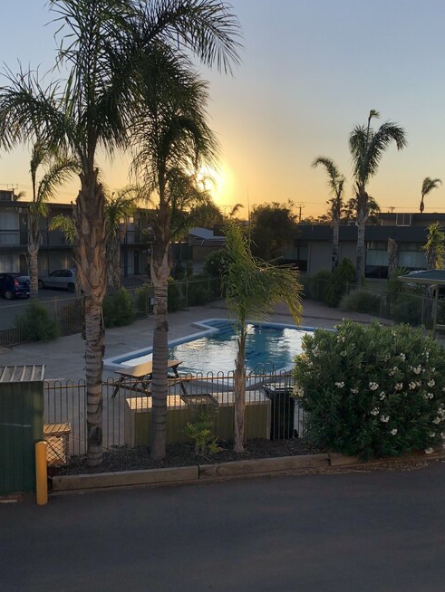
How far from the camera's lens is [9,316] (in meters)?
19.4

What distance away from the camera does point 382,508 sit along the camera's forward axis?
7.41 meters

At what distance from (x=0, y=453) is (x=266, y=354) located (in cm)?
1364

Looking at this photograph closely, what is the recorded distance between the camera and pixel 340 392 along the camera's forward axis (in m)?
8.64

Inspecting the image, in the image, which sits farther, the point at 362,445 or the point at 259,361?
the point at 259,361

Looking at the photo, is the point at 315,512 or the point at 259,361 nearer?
the point at 315,512

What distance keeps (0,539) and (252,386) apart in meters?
8.98

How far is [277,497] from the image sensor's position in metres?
7.65

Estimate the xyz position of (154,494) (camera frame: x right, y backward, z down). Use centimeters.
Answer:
(-89, -770, 262)

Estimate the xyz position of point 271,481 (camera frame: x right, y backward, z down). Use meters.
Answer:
(0.68, -8.17, 2.59)

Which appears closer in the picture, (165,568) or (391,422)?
(165,568)

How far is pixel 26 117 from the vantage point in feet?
26.0

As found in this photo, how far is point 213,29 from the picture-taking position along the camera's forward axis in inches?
320

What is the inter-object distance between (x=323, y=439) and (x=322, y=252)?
3164 cm

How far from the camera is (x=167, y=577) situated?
5820mm

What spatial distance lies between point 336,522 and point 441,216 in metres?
42.4

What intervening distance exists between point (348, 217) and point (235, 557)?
66.2 meters

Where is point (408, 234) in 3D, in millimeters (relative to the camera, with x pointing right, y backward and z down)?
(11354, -35670, -3740)

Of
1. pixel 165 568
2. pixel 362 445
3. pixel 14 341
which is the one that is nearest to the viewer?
pixel 165 568

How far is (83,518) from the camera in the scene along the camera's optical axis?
7002 mm

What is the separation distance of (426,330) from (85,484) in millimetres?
14708

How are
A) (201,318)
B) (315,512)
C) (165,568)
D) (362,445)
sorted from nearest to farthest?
(165,568)
(315,512)
(362,445)
(201,318)

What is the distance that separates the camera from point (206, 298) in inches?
1134
